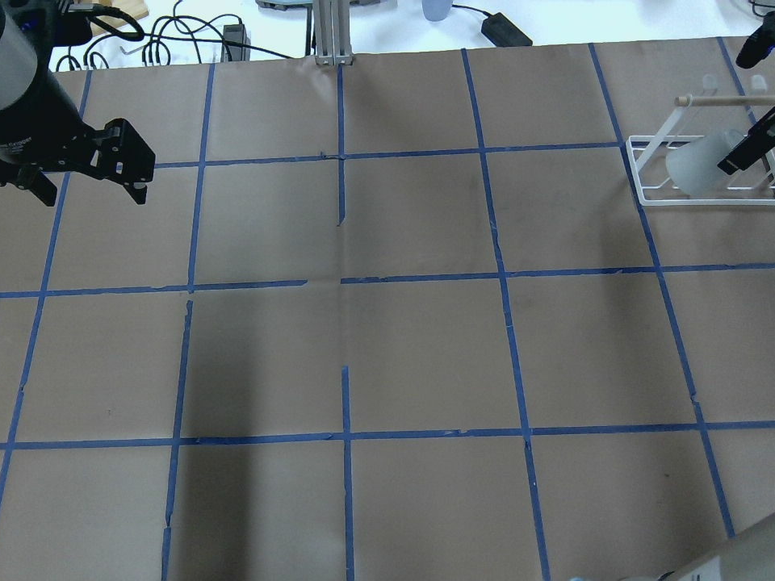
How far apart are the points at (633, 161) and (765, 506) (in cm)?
53.9
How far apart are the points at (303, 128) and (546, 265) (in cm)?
48.0
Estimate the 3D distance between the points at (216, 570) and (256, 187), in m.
0.587
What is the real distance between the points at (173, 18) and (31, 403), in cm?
87.2
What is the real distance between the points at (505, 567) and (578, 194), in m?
0.578
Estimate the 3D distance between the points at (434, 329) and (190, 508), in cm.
42.5
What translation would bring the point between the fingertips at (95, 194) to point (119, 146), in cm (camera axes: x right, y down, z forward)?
6.1, -2.2, -10.0
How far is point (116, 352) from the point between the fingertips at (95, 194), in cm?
36.6
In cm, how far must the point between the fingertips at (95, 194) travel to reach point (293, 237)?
39.8
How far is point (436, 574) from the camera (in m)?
0.710
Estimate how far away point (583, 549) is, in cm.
71.5
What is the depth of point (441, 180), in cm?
95.0
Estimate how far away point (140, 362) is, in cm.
84.8
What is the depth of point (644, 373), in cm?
79.9
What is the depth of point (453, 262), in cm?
88.6
